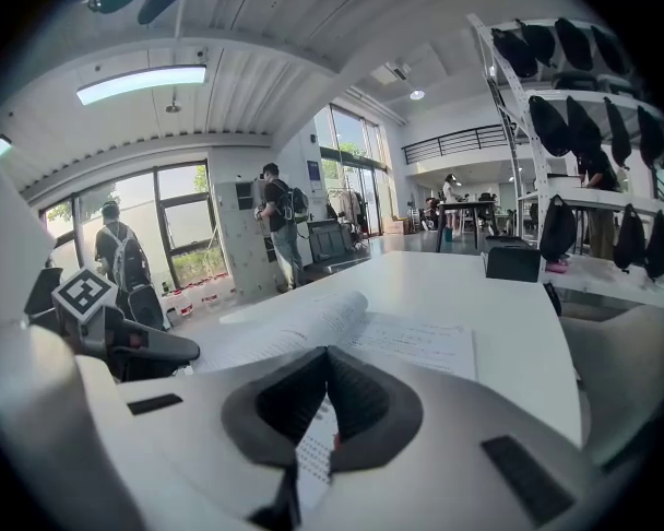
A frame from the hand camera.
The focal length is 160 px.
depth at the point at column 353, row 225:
366.4 centimetres
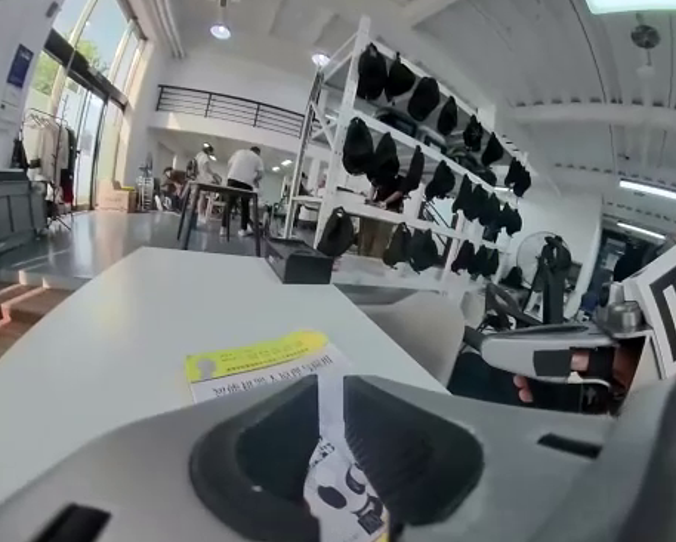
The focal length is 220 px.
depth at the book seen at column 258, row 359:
24.9 centimetres
